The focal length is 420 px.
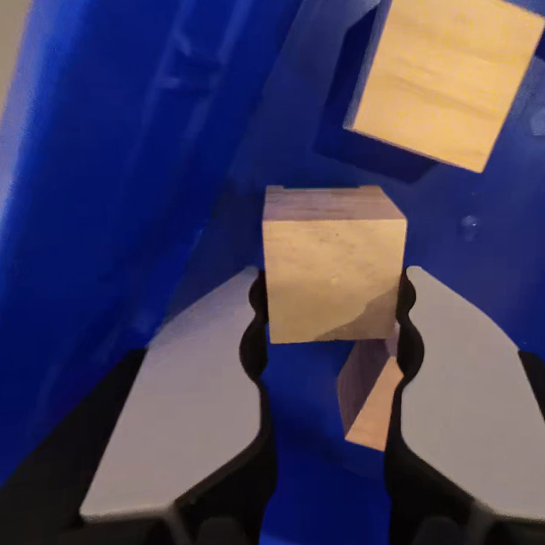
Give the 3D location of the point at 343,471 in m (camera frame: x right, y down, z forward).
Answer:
(0.037, 0.101, 0.199)

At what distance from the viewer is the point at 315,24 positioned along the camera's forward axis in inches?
5.54

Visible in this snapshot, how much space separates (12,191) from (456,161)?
0.101 meters

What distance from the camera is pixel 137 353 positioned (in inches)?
3.74

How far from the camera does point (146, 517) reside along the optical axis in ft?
0.202

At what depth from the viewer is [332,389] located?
0.188 m

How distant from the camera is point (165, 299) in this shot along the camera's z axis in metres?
0.164

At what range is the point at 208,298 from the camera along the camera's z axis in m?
0.112

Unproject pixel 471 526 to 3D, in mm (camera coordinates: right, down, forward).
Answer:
(30, 39, 57)

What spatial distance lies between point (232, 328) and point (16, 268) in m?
0.044

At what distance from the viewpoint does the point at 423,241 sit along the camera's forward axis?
0.526ft

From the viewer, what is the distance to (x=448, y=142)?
0.111 meters

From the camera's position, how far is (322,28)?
0.141m

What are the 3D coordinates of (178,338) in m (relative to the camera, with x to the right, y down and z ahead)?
(-0.020, 0.016, 0.099)
